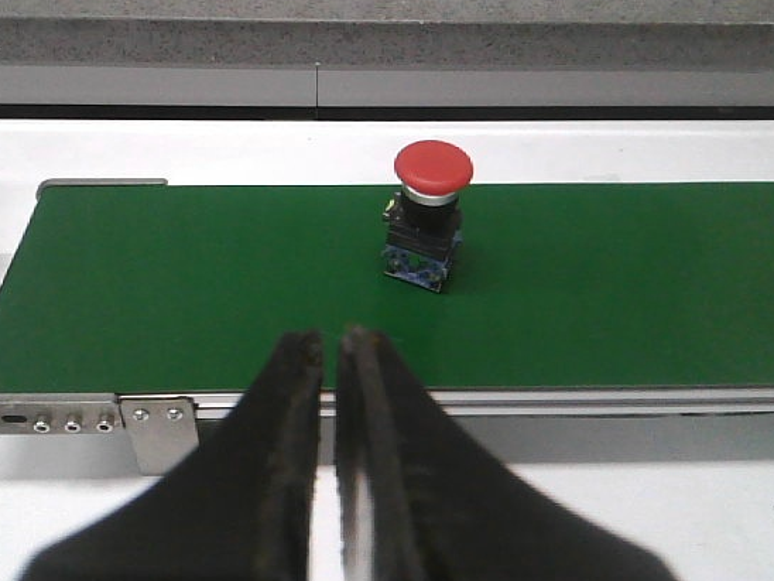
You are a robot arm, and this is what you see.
**Question:** The green conveyor belt — depth?
1. 21.8 cm
2. 35.4 cm
**Answer:** 2. 35.4 cm

**Question:** Any idea how far the green conveyor belt seen at <139, 290> is from the red button seen at <434, 167>?
1. 34.8 cm
2. 7.5 cm
3. 16.2 cm
**Answer:** 3. 16.2 cm

**Question:** Before I do anything, I need to know how wide the red button seen at <434, 167> is.
1. 6.2 cm
2. 2.4 cm
3. 3.8 cm
4. 1.5 cm
**Answer:** 3. 3.8 cm

**Question:** Give me the depth of the red button seen at <434, 167>.
1. 34.1 cm
2. 47.8 cm
**Answer:** 1. 34.1 cm

